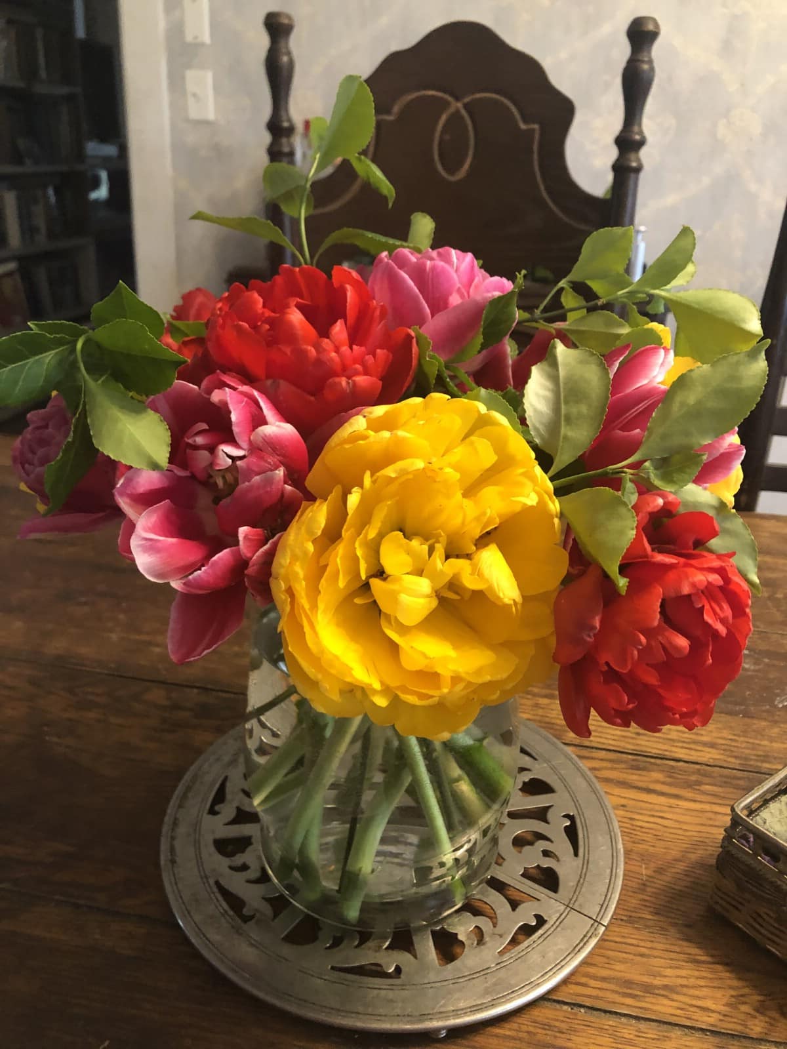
* **true width of the yellow peony tulip at column 422, row 570:** 9.6 cm
* **the yellow peony tulip at column 422, row 570 depth from viewpoint:** 42.4 cm
* **the pink tulip at column 213, row 507 tip-to-tip length:** 10.4 cm
* **grip width for the clear glass vase at column 372, row 802:** 12.0 cm
* **the metal trivet at column 417, row 961 span across:** 19.9 cm
